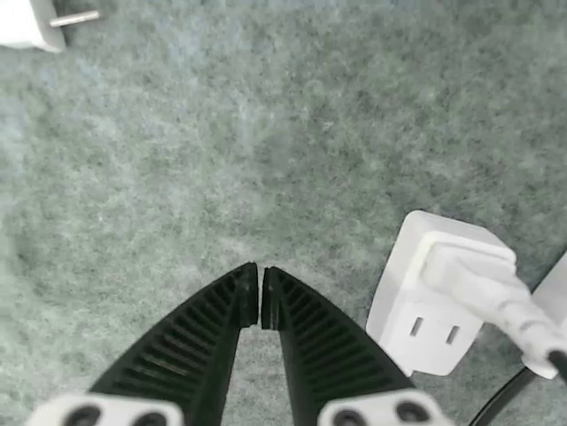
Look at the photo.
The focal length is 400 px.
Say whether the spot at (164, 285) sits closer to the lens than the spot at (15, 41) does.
No

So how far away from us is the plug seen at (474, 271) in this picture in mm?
Approximately 105 mm

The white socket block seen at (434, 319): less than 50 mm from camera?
No

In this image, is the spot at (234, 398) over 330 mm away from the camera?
No

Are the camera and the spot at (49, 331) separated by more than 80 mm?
Yes

